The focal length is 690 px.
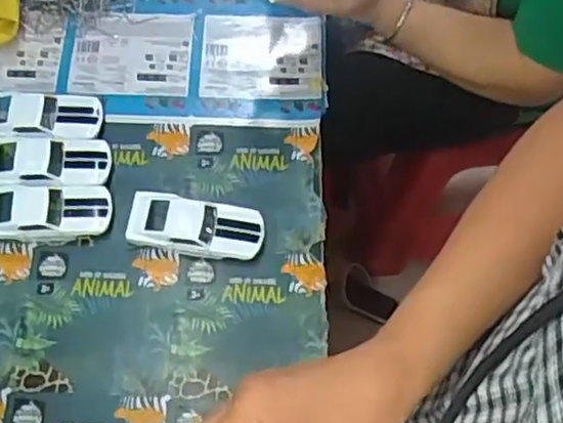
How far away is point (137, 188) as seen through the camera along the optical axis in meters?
0.70

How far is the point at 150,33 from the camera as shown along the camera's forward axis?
77.1 centimetres

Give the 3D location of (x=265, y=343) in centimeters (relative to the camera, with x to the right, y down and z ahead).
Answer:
(-1.5, 12.3, 64.9)

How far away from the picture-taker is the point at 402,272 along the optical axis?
4.650 feet

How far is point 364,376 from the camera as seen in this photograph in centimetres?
36.1

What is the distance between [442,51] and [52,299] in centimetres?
46.6

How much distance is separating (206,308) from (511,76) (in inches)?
15.42

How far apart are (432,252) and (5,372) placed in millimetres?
948

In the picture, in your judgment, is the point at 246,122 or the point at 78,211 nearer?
the point at 78,211

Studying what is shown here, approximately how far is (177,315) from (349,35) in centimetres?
48.7

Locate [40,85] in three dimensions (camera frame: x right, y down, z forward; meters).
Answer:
(-0.259, -0.135, 0.728)

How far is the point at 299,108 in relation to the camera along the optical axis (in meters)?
0.75

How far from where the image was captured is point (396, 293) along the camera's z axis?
1.43 m

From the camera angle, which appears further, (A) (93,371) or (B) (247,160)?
(B) (247,160)

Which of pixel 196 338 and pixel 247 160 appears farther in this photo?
pixel 247 160

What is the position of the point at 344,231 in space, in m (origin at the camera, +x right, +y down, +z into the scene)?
(0.131, 0.043, 1.466)

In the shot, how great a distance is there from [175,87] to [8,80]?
0.18 meters

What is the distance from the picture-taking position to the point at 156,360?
63.7 cm

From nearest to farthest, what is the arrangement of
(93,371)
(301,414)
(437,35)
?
(301,414) < (93,371) < (437,35)

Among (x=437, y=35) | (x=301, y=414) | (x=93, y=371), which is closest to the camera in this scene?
(x=301, y=414)

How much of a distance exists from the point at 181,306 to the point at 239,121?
0.688ft

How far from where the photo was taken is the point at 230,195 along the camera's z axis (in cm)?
70.6

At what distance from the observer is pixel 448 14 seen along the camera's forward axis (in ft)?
2.37
